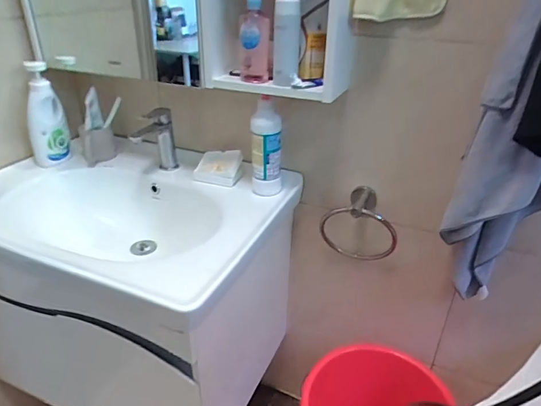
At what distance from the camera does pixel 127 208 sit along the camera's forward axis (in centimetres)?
104.2

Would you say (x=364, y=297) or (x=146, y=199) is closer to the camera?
(x=146, y=199)

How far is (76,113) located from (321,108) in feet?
2.310

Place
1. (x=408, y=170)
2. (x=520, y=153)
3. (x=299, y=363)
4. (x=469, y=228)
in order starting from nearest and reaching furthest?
(x=520, y=153)
(x=469, y=228)
(x=408, y=170)
(x=299, y=363)

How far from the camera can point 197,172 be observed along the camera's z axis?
3.329 feet

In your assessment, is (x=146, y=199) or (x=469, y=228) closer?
(x=469, y=228)

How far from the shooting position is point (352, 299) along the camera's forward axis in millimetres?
1219

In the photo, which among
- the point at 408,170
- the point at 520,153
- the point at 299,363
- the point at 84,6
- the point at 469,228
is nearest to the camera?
the point at 520,153

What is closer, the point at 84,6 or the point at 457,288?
the point at 457,288

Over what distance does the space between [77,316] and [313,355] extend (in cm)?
79.0

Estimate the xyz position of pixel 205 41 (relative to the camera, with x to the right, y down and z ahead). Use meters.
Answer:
(-0.156, -0.389, 0.993)

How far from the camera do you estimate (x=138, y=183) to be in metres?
1.034

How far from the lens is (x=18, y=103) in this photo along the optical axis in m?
1.036

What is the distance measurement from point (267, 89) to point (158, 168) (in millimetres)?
384

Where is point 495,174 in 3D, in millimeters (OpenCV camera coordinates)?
(388, -49, 711)

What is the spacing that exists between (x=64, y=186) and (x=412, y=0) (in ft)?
2.945

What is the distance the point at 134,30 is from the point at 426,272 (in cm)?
116.8

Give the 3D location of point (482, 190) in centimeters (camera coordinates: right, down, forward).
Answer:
(37.5, -2.3, 73.1)

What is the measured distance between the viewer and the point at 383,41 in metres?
0.757

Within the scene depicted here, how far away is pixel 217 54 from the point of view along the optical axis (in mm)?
1027

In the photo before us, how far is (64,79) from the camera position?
101.8 cm

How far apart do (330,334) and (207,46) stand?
0.888 meters

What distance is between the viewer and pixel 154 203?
1.045 metres
